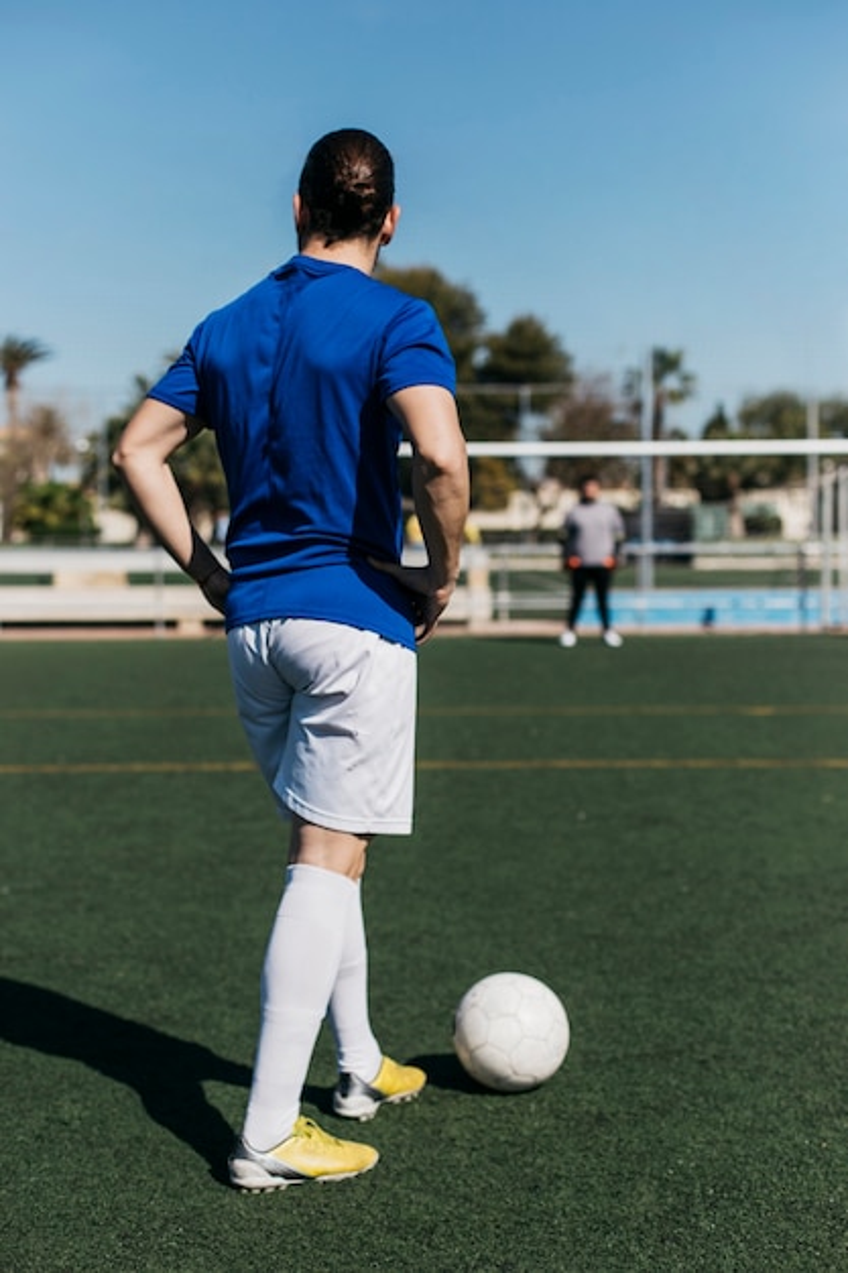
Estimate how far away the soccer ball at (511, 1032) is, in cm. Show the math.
Edges: (510, 971), (510, 1092)
Physical span ~ 28.5 cm
Span in the image = 1092 - 971 = 121 px
Focal length ~ 1530 px
Depth = focal length * physical span / span in the image = 1530 * 28.5 / 121 = 360.4 cm
